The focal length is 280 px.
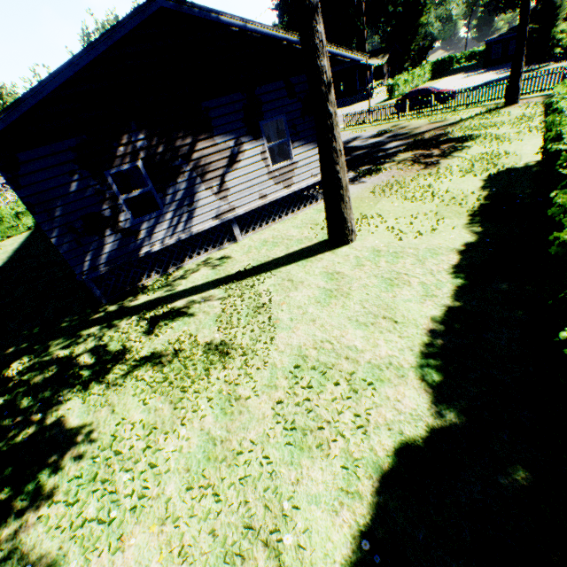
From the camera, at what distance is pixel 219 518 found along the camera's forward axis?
3.51 metres

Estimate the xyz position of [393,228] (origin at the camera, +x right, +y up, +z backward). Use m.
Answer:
(3.32, 1.67, -8.54)

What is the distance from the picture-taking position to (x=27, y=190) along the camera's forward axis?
23.9 ft

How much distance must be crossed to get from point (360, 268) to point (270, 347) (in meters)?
3.19

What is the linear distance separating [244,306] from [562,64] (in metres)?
40.1

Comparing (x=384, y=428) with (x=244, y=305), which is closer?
(x=384, y=428)

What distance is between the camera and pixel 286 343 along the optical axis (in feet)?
18.9

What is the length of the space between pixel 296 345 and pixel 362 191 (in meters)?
8.64

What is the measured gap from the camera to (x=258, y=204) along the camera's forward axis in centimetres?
1041

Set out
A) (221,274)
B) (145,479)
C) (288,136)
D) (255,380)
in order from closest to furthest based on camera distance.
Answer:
1. (145,479)
2. (255,380)
3. (221,274)
4. (288,136)

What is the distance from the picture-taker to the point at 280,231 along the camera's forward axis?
34.7 ft

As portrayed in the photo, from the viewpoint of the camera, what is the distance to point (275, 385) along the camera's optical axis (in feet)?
16.3

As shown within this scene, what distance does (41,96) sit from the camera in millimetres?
6410

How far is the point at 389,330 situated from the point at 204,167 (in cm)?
750

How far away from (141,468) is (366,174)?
13767mm

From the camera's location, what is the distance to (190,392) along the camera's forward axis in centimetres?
532

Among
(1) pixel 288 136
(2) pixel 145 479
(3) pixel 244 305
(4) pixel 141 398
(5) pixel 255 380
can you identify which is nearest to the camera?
(2) pixel 145 479

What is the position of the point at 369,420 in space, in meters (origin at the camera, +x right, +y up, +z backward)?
(1.24, -1.97, -4.08)

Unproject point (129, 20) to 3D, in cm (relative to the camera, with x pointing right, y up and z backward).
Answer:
(-361, 617, -666)

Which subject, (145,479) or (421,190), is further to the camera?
(421,190)

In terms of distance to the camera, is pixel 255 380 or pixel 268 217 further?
pixel 268 217

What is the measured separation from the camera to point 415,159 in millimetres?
13484

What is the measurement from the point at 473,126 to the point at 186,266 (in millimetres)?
17730
